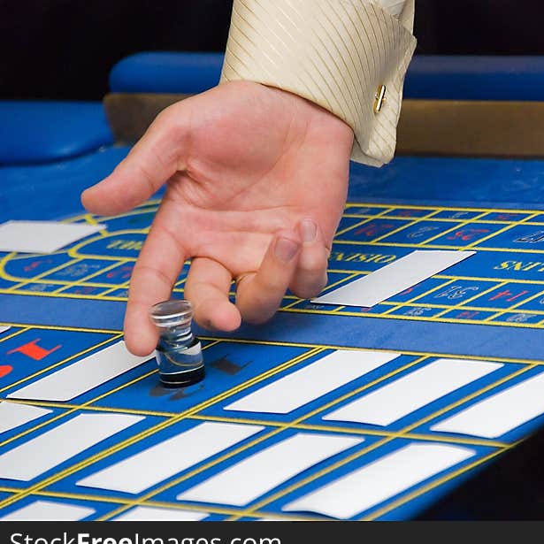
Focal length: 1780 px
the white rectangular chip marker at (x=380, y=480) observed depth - 83.9 cm
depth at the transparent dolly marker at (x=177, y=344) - 94.6 cm
